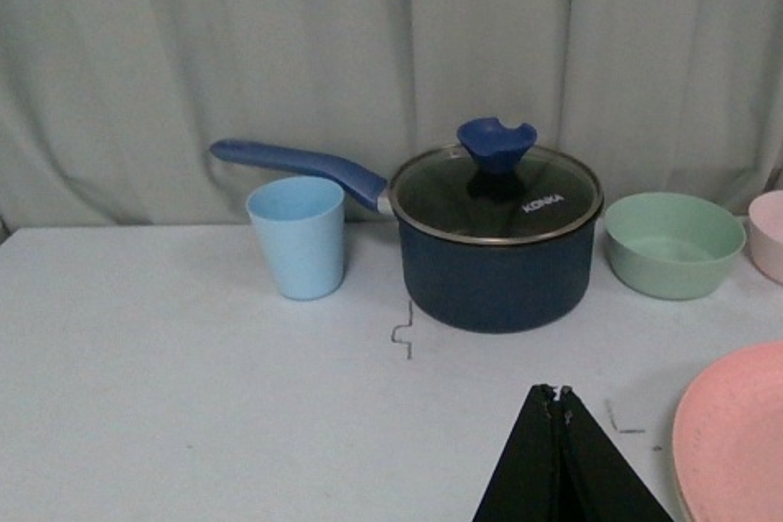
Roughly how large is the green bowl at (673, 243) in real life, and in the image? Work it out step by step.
Actual size ≈ 11.2 cm
Edge pixels: (608, 246), (742, 246)
Size in pixels = 742 − 608 = 134 px
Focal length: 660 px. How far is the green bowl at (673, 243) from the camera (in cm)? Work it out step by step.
Depth = focal length × actual size ÷ size in pixels = 660 × 11.2 ÷ 134 = 55.2 cm
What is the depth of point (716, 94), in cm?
57.7
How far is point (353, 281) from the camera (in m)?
0.569
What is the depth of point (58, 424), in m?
0.437
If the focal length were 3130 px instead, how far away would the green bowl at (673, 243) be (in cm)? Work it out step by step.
Depth = focal length × actual size ÷ size in pixels = 3130 × 11.2 ÷ 134 = 261.6 cm
